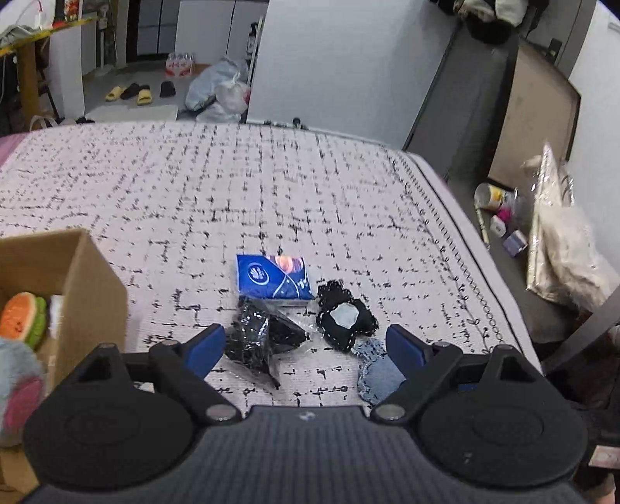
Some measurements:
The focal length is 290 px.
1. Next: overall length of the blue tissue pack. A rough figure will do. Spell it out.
Sixty-nine millimetres
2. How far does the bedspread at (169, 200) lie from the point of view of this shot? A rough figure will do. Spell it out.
Three hundred thirty-five millimetres
